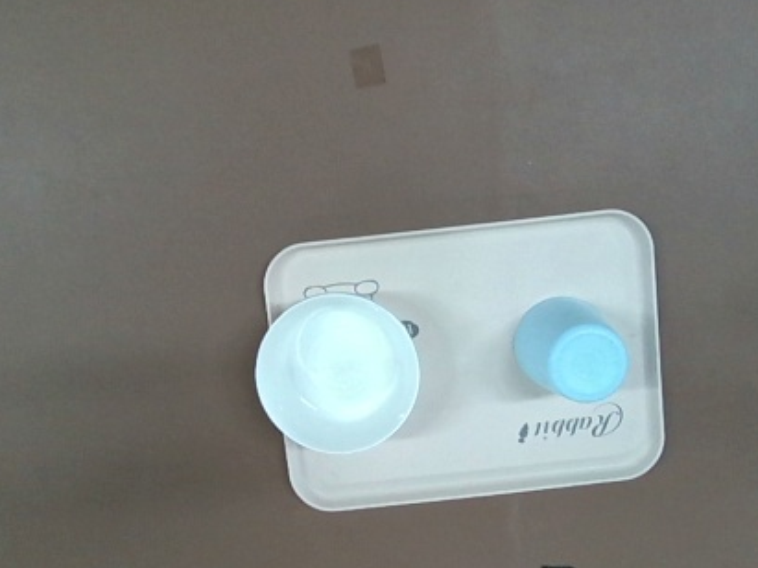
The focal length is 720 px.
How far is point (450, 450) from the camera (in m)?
0.59
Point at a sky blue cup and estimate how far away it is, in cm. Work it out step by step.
Position in the image: (568, 351)
Edge pixels: (539, 383), (601, 321)
Size in the image = sqrt((601 - 539)^2 + (383 - 321)^2) = 88 px
Actual size: about 6.2 cm
Depth = focal length * actual size / size in the image = 720 * 6.2 / 88 = 50.7 cm
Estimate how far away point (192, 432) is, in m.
0.58
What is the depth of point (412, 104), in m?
0.55
